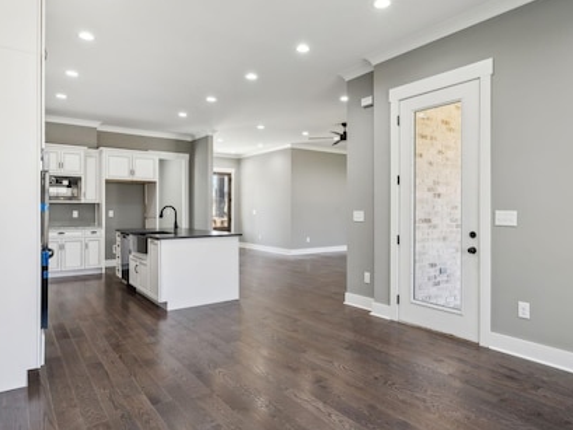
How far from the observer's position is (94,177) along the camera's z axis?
7.59m

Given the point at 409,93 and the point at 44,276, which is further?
the point at 409,93

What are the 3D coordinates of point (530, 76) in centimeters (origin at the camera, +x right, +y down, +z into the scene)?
(198, -113, 310)

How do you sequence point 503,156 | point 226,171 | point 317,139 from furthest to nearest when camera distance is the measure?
point 226,171
point 317,139
point 503,156

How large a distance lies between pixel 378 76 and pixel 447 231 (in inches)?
76.4

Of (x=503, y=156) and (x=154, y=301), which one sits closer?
(x=503, y=156)

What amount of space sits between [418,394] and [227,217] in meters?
10.1

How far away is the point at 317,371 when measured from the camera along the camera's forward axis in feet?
9.56

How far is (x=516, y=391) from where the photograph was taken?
101 inches

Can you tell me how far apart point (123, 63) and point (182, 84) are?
91 cm

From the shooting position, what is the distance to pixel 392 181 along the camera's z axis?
4191 mm

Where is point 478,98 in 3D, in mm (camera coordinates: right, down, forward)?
(1726, -1041, 3434)

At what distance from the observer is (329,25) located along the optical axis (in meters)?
3.71

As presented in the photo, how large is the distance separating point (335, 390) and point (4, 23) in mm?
3287

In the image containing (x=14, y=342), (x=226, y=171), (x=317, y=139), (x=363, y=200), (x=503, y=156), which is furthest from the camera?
(x=226, y=171)

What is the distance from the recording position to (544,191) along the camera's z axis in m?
3.02

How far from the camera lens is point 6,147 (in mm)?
2640

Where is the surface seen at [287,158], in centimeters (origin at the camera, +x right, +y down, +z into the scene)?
(6, -148, 1026)

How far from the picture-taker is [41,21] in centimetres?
279

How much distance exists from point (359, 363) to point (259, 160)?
8.83 metres

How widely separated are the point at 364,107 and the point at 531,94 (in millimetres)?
1937

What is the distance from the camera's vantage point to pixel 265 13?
3504 millimetres

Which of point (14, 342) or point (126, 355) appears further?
point (126, 355)
